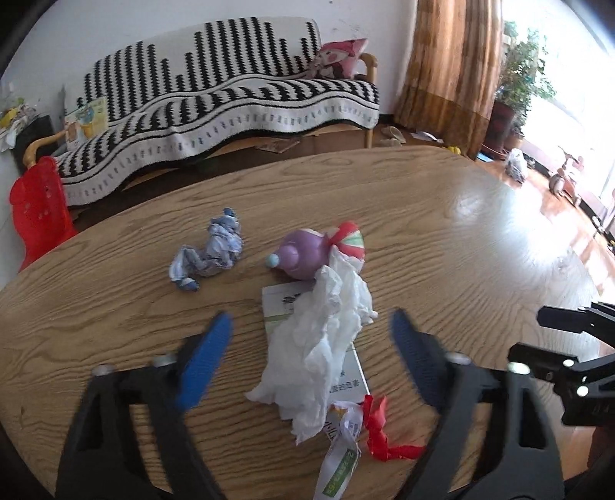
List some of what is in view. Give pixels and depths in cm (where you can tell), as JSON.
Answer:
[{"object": "crumpled blue-white wrapper", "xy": [211, 253], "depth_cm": 18.2}, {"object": "flat green-and-white packet", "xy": [280, 307], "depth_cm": 16.3}, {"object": "red plastic chair", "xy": [39, 207]}, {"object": "printed strip", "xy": [341, 453]}, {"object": "striped sofa", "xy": [215, 100], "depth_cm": 68.5}, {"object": "potted plant", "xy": [511, 96]}]

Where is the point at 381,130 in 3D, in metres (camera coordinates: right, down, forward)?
(0.606, -0.985, 1.711)

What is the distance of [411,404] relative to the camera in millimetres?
124

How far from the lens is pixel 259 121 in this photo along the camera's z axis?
75.3 cm

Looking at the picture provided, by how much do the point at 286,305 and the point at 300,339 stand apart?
0.04 metres

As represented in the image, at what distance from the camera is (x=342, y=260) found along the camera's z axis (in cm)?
15.0

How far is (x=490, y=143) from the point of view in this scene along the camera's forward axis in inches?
63.79

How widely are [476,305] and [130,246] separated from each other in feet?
1.23

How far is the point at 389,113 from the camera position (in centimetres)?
186.5

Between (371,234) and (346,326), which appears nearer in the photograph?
(346,326)

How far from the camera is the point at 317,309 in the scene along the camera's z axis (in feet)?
0.42

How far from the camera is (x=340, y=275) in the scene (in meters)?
0.14

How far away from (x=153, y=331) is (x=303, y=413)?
13.8cm

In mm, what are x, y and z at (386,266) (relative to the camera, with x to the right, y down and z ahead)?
(71, 15, 208)

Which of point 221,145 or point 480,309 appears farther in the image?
point 221,145

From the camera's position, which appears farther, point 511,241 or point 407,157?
point 407,157

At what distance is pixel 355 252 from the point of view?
6.40 inches

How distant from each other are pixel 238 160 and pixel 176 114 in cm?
63.9
